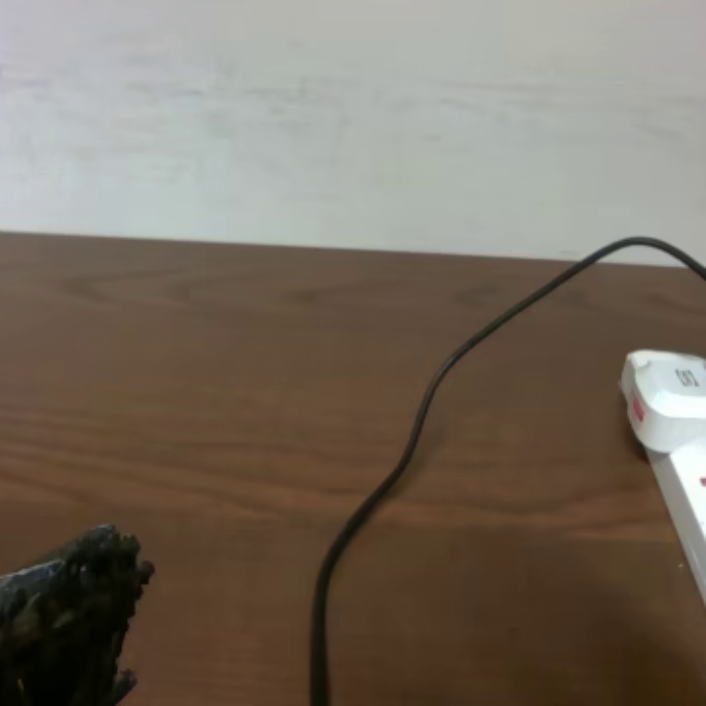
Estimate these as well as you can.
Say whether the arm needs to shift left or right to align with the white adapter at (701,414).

right

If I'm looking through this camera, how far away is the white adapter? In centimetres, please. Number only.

33.1

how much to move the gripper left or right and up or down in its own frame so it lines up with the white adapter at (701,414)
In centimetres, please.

13.7 to the right, 9.7 down

